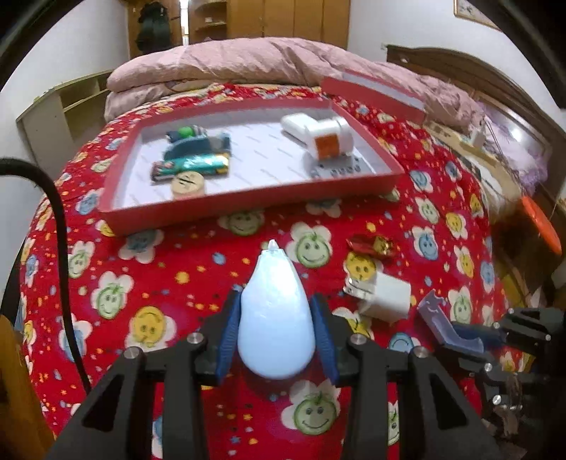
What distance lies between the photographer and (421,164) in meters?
0.233

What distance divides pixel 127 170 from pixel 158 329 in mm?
169

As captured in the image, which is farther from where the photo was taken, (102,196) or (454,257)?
(454,257)

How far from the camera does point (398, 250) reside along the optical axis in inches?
6.66

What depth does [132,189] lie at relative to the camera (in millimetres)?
182

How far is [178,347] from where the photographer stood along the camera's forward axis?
0.072m

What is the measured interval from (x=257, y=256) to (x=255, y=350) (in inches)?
2.86

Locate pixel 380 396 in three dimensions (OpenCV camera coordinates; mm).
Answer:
(33, 47, 48)

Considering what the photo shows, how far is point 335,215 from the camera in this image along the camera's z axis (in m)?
0.183

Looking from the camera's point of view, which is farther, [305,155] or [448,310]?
[305,155]

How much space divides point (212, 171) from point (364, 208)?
0.148m

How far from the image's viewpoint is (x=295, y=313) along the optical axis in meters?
0.107

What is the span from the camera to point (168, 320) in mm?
125

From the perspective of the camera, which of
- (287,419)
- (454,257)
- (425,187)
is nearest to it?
(287,419)

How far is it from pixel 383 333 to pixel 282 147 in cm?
21.1

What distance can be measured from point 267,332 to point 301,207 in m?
0.114

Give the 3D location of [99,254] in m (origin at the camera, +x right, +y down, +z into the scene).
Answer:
(-0.150, 0.012, 0.142)

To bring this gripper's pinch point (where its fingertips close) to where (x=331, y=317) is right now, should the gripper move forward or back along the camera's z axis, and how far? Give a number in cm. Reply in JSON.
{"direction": "back", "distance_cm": 3.7}

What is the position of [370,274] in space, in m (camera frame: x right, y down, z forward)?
(0.075, 0.026, 0.154)

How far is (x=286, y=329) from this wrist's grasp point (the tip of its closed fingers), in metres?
0.030

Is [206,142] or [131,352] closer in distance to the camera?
[131,352]

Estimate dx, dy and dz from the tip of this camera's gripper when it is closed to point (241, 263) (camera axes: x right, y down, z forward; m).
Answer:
(-0.023, -0.019, 0.022)

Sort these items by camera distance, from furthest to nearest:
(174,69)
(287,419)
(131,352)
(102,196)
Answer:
(174,69), (102,196), (287,419), (131,352)

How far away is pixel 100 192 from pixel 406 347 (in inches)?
12.59

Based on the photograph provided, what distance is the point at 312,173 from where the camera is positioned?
0.199 meters

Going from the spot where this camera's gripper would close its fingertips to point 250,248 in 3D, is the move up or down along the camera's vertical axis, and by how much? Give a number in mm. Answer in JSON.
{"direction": "up", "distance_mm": 30}

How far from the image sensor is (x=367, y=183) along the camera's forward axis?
18.1 centimetres
